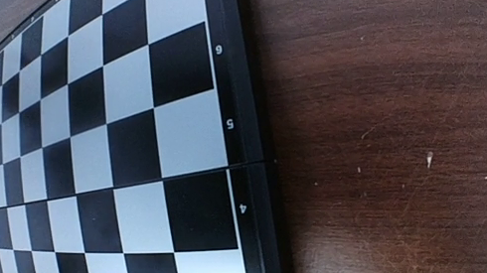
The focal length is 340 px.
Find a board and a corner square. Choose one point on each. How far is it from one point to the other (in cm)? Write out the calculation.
Board: at (124, 173), depth ≈ 15.3 cm
Corner square: at (198, 200), depth ≈ 13.7 cm
Gap across the image ≈ 4.0 cm
Depth gap = 15.3 − 13.7 = 1.6 cm
Distance = √(gap across the image² + depth gap²) = √(4.0² + 1.6²) = 4.3 cm
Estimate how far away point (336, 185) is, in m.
0.13
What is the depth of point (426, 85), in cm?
11.6
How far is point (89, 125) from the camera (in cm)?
16.4
